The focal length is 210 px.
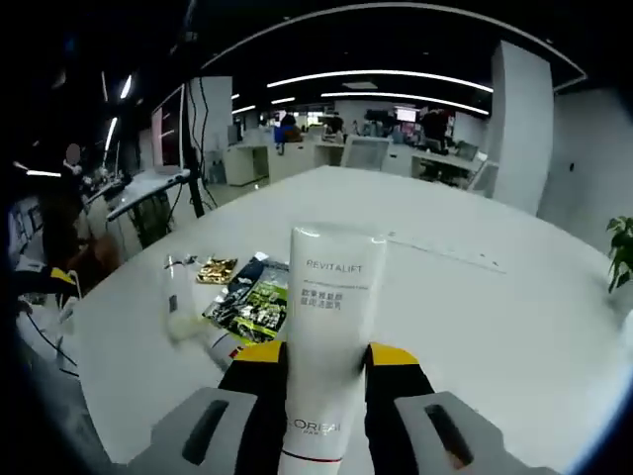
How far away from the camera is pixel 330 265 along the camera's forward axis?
8.4 centimetres

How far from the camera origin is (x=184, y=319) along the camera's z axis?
0.602 feet

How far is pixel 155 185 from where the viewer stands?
38.3 cm

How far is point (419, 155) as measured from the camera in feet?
6.493

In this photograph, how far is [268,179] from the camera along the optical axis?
11.388 feet

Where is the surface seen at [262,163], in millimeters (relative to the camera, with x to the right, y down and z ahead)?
(-1179, -1469, 3371)

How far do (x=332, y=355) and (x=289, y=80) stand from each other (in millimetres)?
5905

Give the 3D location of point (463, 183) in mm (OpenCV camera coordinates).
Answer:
(2009, -945, 2566)

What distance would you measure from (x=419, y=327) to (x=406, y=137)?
391.8cm

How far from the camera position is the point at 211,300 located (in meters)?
0.257

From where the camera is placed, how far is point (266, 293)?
0.868 ft

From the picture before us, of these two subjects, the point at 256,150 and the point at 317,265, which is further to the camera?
the point at 256,150

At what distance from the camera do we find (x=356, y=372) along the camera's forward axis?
0.307 feet

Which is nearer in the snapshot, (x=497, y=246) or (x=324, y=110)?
(x=497, y=246)

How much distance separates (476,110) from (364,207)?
573.7 centimetres

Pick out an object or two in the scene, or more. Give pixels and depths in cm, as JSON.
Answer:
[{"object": "soft white Revitalift tube", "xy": [328, 327], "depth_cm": 8.5}]

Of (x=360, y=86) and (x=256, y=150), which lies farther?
(x=360, y=86)

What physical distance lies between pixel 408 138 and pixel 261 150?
2.658m
